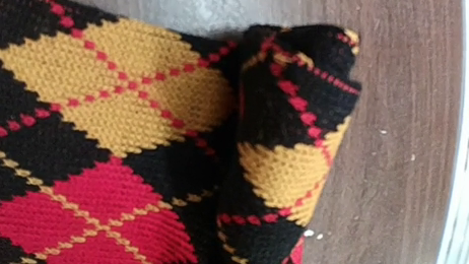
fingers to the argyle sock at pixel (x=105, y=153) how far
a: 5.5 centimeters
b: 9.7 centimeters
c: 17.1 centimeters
a
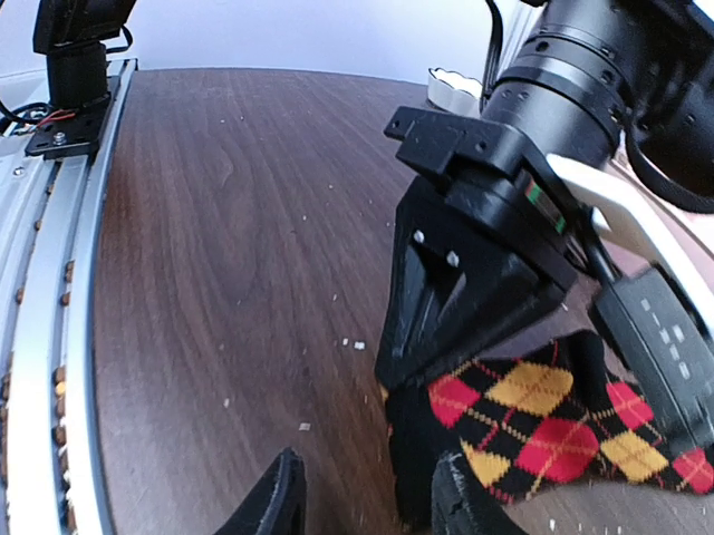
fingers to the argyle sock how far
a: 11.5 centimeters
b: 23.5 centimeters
a
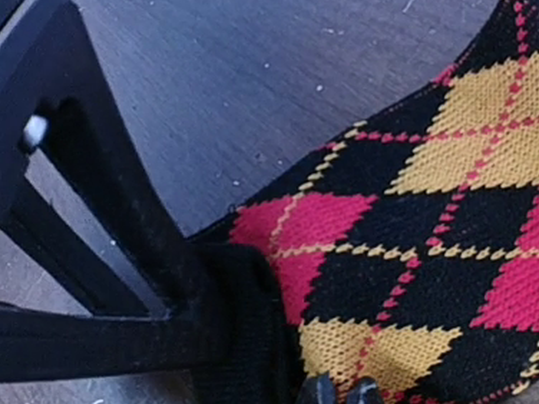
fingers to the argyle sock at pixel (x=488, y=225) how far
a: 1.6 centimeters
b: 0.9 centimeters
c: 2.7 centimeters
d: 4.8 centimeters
d
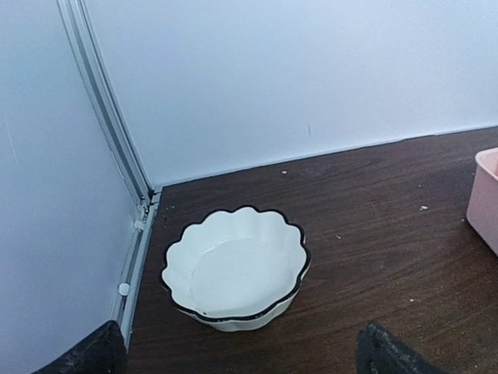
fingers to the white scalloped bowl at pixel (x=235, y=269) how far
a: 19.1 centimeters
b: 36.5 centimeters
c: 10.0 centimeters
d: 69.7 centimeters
a
